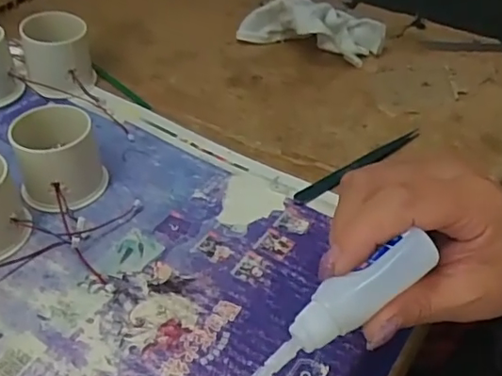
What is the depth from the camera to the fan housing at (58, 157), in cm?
36.8
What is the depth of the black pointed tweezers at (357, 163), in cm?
41.3
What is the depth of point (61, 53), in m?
0.43
